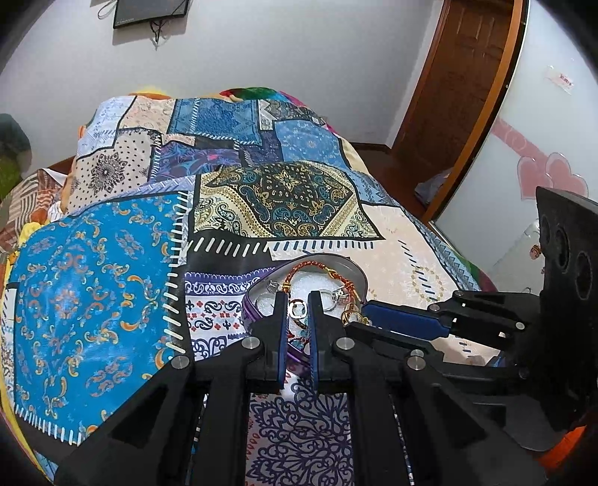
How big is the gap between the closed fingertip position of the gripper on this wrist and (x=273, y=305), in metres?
0.028

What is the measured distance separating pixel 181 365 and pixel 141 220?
0.651ft

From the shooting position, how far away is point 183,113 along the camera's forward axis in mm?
514

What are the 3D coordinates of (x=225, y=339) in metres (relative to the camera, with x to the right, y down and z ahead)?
(-0.057, 0.075, 0.157)

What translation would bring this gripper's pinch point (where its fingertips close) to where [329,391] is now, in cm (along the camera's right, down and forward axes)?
(1.0, 1.7, -6.4)

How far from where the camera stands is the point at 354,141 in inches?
75.29

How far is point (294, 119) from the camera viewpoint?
62.1 centimetres

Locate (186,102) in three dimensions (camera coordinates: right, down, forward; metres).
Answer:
(-0.330, -0.402, 0.519)

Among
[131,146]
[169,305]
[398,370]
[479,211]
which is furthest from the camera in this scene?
[479,211]

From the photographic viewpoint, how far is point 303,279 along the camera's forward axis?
176 millimetres

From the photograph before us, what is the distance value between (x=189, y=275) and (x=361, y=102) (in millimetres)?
1935

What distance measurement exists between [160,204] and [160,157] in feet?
0.931

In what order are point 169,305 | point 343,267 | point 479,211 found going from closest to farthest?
1. point 169,305
2. point 343,267
3. point 479,211

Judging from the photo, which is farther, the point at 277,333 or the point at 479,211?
the point at 479,211

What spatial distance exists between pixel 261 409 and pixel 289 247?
0.150 meters

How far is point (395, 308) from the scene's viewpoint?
0.130 meters

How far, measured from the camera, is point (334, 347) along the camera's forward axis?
0.077 meters

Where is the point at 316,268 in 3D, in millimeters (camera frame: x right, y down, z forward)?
(14, 22, 184)

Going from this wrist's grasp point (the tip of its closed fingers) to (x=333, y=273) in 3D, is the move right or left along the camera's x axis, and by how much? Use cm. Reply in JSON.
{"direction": "right", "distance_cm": 2.8}

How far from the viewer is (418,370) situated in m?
0.061

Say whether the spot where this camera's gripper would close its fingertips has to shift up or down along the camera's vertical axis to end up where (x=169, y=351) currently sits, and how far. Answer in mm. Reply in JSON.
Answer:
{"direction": "down", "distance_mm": 41}

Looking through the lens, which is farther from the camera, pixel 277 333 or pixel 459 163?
pixel 459 163

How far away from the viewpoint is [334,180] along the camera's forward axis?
335mm

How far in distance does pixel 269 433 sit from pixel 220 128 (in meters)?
0.645

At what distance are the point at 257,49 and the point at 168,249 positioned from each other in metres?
1.372

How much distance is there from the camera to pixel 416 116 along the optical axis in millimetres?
1628

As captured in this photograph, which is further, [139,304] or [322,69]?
[322,69]
